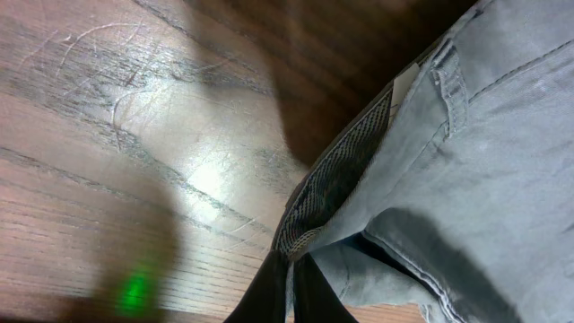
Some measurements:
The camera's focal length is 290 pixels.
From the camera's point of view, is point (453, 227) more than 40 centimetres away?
no
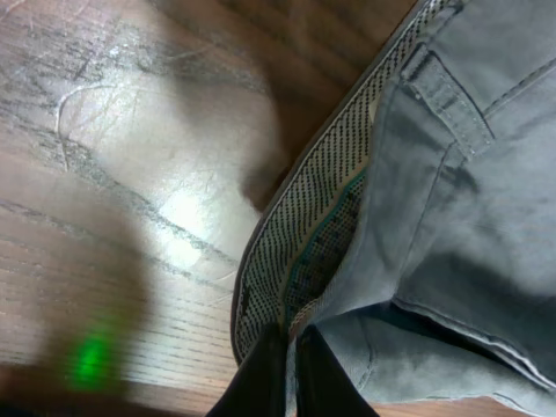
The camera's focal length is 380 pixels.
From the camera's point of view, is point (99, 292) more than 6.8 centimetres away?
yes
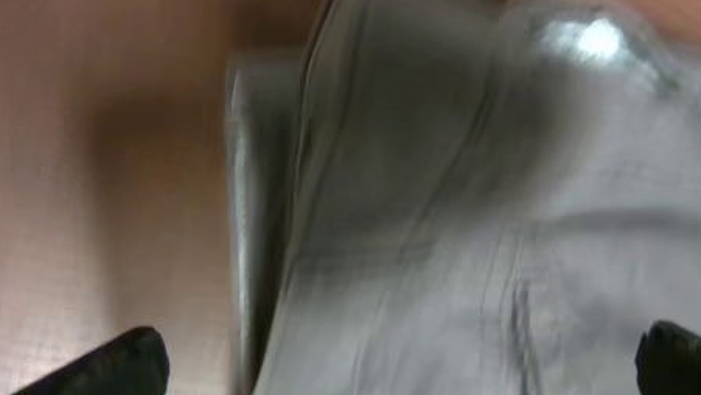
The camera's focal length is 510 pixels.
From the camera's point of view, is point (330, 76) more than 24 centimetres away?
no
